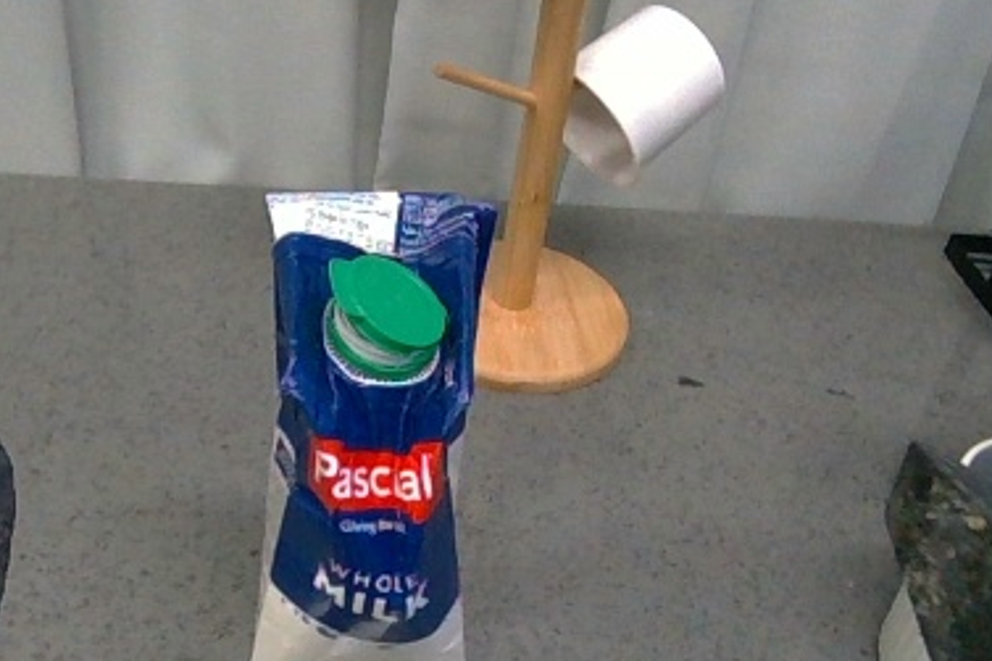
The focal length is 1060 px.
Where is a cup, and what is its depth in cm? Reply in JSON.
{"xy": [648, 80], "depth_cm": 51.0}
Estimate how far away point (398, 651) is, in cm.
29.7
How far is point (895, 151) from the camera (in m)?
0.690
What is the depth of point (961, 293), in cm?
65.1
